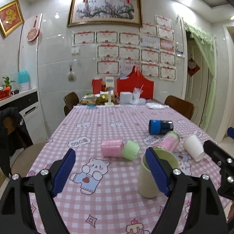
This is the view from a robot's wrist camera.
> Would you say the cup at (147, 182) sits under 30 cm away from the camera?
Yes.
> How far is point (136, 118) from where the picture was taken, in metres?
Depth: 0.676 m.
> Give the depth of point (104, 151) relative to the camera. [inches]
Close to 12.9 in.
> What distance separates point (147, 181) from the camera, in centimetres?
Its depth is about 18.1 cm.
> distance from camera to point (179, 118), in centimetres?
About 70.1 cm.
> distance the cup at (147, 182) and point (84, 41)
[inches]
58.3 in or so.
